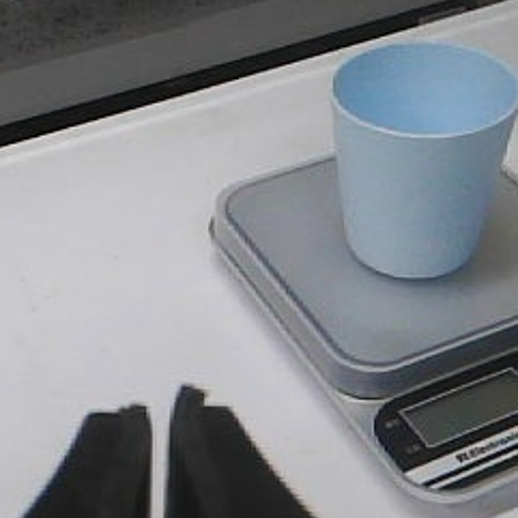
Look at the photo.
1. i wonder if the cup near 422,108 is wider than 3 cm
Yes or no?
Yes
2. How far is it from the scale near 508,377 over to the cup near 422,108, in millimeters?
121 mm
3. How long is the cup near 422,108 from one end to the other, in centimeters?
10.1 cm
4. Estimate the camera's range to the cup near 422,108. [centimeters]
46.4 cm
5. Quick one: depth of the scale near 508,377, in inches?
17.1 in
